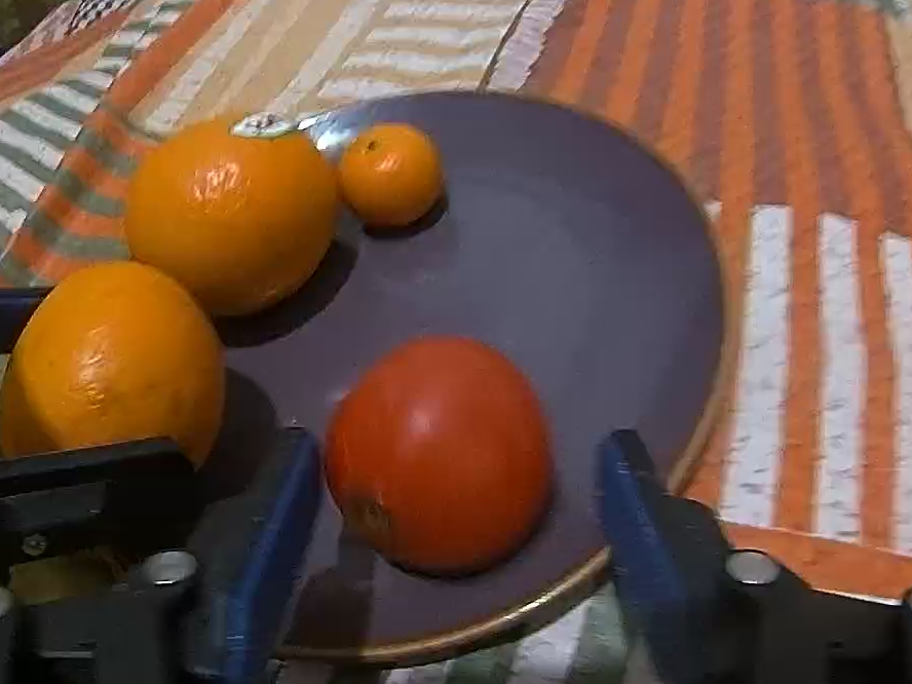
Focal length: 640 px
What width must the gripper clear to close on the red-orange fruit? Round it.

Roughly 2 inches.

What is the distance between the camera and the dark purple plate? Round it.

Roughly 7 inches.

Along the viewing direction, how far away is the red-orange fruit? Round it.

Roughly 4 inches.

how far between the red-orange fruit at pixel x=439, y=453 and the sticker at pixel x=265, y=124
Round it.

Roughly 4 inches.

what depth is the small mandarin at
Round it.

Roughly 8 inches.

